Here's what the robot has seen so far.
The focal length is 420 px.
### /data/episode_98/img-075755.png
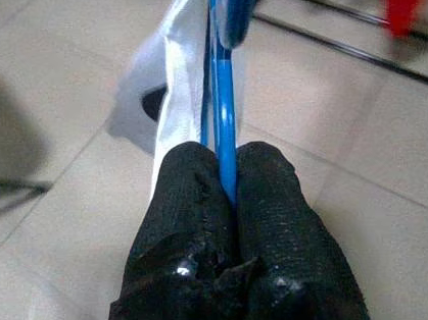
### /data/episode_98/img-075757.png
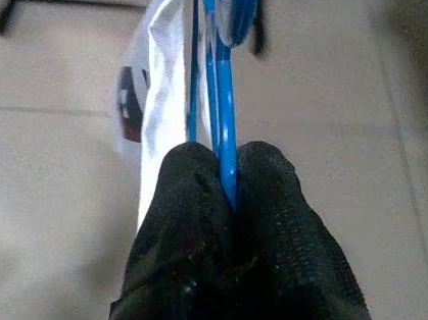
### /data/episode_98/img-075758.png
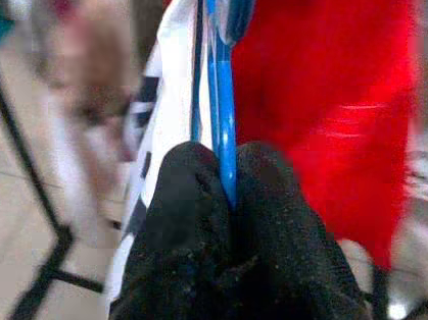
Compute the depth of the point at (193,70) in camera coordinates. 5.5 in
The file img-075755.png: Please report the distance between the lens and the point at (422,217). 33.1 in
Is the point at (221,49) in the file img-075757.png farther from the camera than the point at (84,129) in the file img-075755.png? nope
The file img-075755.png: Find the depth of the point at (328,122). 37.0 in
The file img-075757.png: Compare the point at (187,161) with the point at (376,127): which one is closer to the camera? the point at (187,161)
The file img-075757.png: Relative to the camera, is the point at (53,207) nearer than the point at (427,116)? yep
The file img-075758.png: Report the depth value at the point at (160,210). 2.7 in
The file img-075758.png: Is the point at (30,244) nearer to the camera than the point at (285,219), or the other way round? the point at (285,219)
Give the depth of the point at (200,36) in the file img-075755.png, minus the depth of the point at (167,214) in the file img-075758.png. 2.6 in
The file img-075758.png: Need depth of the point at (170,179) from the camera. 3.0 in
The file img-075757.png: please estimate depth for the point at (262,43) 38.1 in
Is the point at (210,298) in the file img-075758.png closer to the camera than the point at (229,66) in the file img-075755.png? yep
